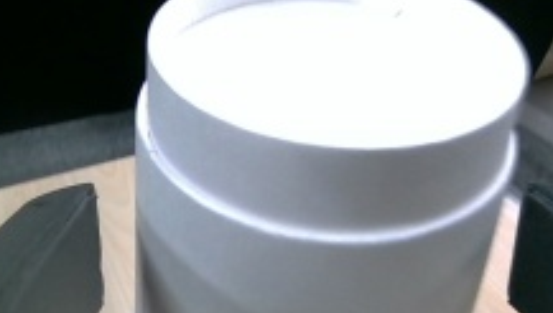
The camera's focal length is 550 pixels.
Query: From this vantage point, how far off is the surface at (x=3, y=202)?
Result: about 0.515 meters
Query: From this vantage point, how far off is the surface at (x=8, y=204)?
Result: about 0.513 meters
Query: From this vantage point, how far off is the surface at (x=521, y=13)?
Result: about 1.381 meters
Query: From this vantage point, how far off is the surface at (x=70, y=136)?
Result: about 1.654 meters
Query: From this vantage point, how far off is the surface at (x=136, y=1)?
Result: about 1.182 meters
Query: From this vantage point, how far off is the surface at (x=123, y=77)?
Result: about 1.277 meters
